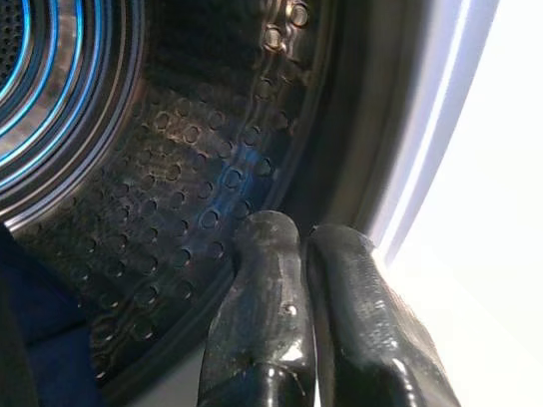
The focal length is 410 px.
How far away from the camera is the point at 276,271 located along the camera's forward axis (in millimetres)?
69

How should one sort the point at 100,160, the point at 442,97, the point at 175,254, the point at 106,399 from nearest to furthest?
the point at 442,97 → the point at 106,399 → the point at 175,254 → the point at 100,160

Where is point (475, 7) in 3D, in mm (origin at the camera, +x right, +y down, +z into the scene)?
(92, -88, 180)

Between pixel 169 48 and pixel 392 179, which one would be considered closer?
pixel 392 179

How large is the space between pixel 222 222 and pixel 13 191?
1.114 feet

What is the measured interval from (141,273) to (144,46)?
1.030ft

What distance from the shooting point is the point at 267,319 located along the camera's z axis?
6.1cm

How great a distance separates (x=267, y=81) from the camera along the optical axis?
1.355ft

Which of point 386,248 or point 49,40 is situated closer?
point 386,248

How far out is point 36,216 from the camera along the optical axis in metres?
0.55

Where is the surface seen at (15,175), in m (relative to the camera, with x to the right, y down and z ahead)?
(-0.365, -0.040, 0.563)

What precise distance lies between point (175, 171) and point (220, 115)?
0.311ft

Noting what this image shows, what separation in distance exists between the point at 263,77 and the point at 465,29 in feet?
0.85

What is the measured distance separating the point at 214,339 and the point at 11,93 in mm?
660

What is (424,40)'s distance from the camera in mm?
187

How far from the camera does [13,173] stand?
564 mm

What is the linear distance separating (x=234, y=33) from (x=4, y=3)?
374 mm

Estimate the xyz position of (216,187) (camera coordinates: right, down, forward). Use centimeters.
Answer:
(-6.4, -1.9, 46.0)

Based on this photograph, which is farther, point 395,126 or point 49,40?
point 49,40

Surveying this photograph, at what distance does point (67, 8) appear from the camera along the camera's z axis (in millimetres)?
560

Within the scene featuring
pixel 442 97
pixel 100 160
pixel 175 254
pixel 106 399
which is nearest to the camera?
pixel 442 97

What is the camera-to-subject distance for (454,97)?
0.644ft

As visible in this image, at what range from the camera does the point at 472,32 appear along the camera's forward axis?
18.6cm
